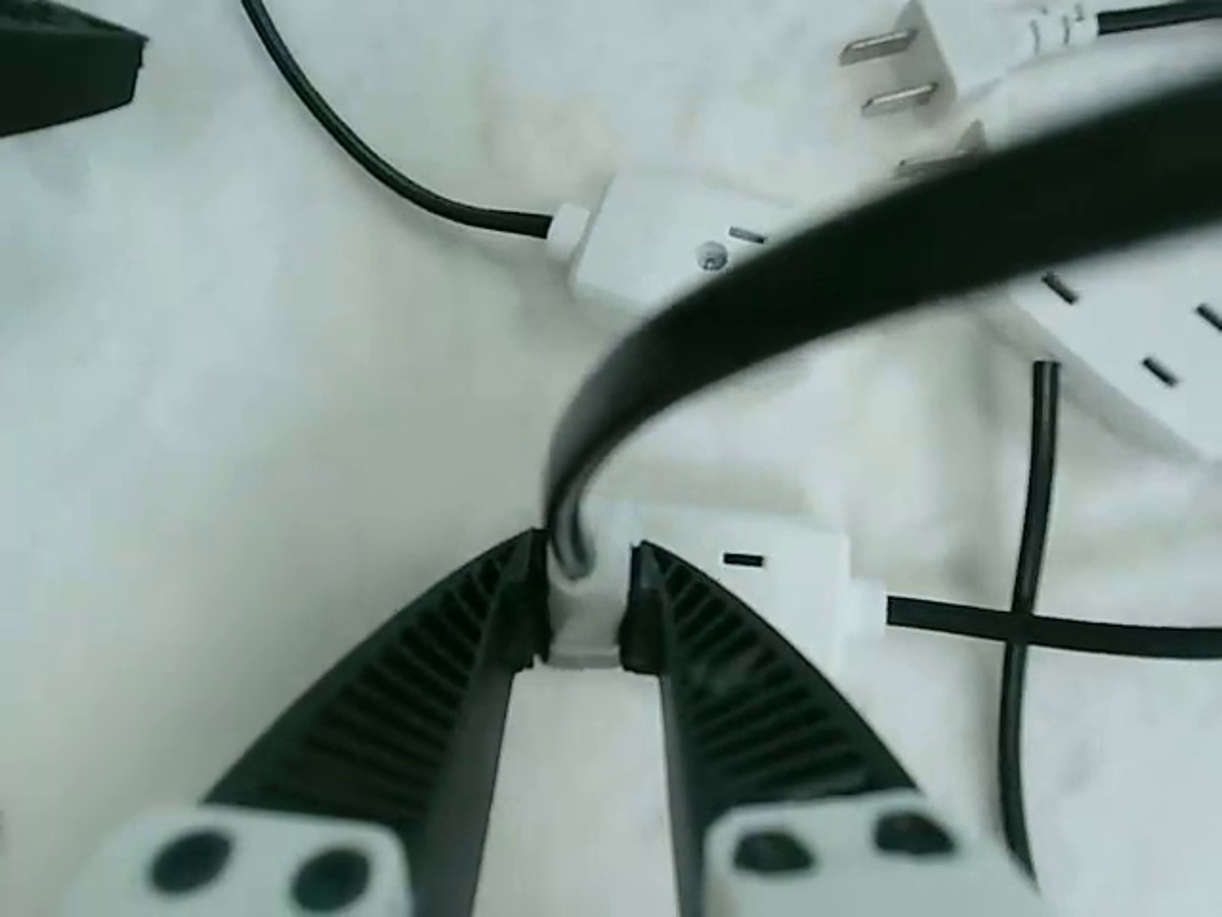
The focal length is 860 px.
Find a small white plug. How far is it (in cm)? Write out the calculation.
Location: (957, 48)
Opposite edges: (841, 62), (1092, 41)
Size in pixels = √((1092 − 841)² + (62 − 41)²) = 252 px
True size ≈ 5.6 cm
Distance from the camera = focal length × true size / size in pixels = 860 × 5.6 / 252 = 19.1 cm
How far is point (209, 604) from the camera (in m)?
0.175
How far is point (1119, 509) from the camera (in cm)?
17.2
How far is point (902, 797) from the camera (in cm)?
8.1
